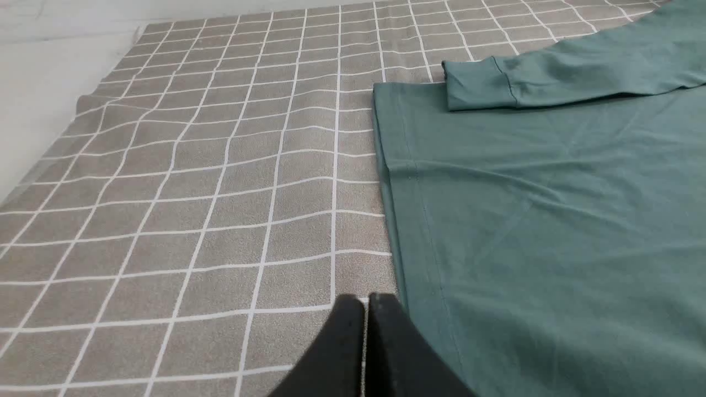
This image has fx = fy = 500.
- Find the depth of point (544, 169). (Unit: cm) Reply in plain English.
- That's 36.1cm.
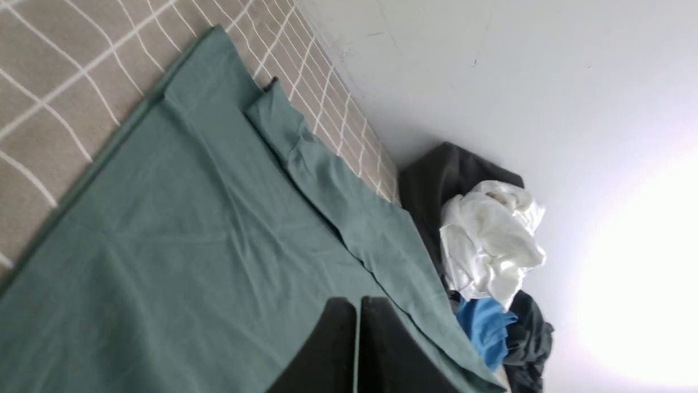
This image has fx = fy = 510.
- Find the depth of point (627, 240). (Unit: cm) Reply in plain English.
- That's 86.7cm.
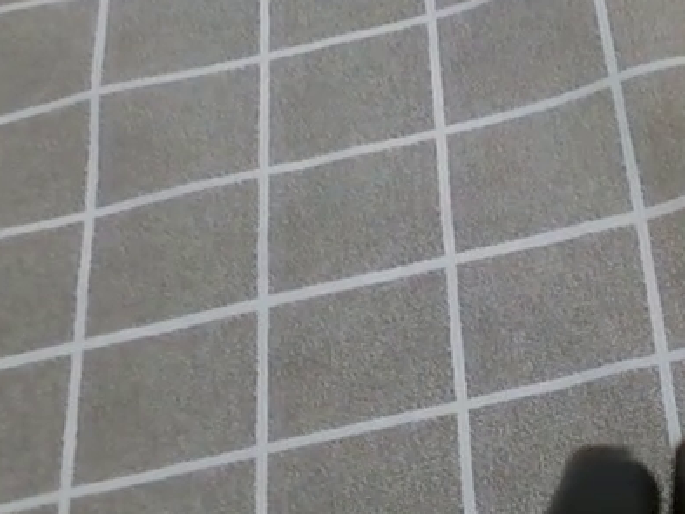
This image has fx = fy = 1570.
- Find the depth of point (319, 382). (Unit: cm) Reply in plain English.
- That's 37.7cm.
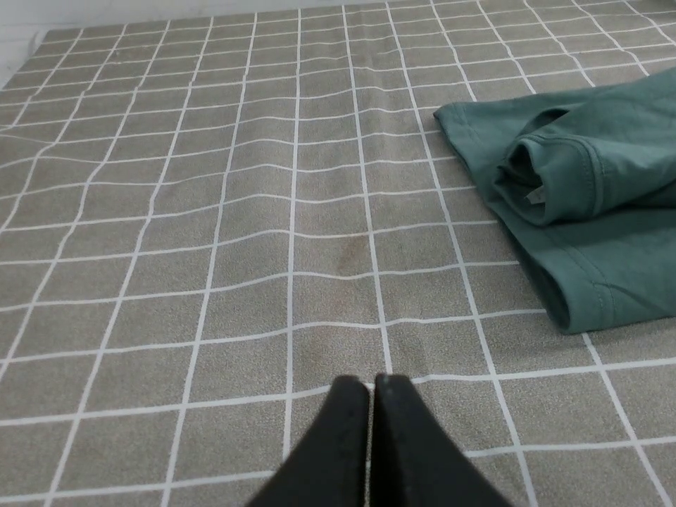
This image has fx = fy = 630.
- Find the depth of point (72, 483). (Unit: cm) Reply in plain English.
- That's 26.3cm.
